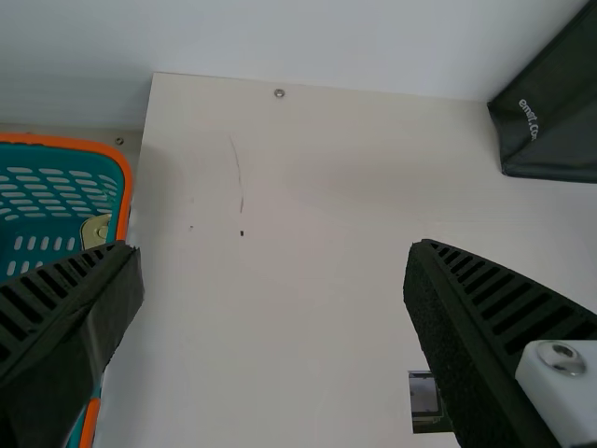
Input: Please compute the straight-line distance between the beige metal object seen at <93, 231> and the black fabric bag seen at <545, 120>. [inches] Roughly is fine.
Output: Approximately 24 inches
